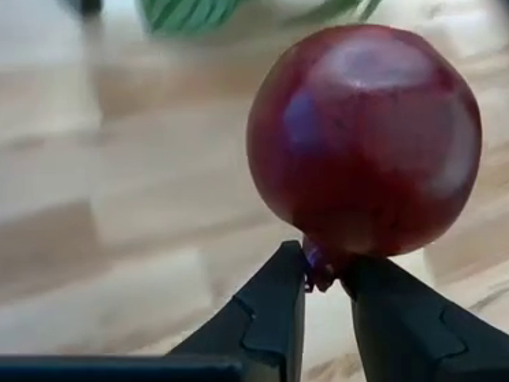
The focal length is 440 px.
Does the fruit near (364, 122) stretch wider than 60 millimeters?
no
